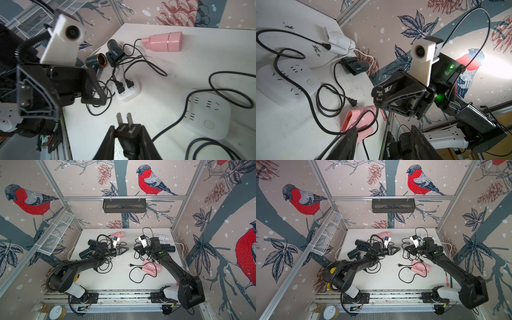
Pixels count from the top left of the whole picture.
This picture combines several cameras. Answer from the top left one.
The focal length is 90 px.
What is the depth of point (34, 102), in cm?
11.8
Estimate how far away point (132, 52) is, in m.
0.499
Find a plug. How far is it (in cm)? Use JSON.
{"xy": [126, 139], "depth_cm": 7.9}
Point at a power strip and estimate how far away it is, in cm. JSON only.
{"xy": [208, 114], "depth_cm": 21.3}
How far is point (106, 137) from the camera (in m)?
0.076
